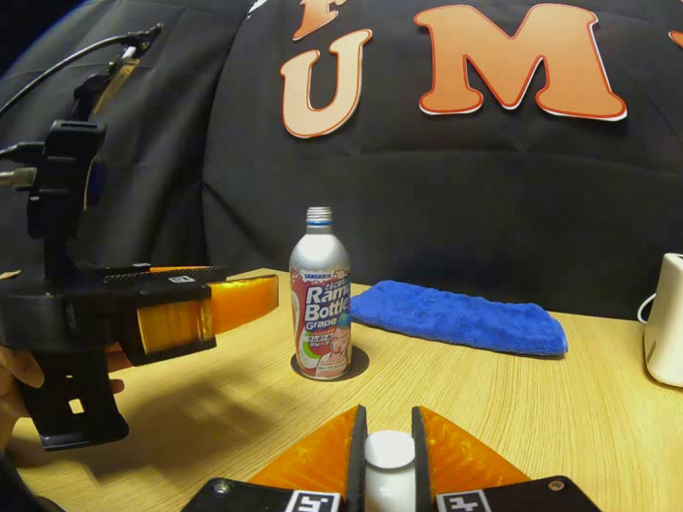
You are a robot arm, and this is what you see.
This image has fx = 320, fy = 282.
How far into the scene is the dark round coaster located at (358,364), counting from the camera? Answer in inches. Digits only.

13.4

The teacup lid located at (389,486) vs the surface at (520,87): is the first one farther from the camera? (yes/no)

no

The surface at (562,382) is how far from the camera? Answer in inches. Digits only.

9.6

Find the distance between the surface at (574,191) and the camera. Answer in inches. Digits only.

14.0

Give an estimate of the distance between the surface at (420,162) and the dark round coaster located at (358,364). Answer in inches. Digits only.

15.1

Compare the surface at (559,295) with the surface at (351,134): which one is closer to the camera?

surface at (559,295)

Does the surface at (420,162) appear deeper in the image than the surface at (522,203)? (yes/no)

yes

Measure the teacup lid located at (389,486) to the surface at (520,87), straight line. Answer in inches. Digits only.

21.4

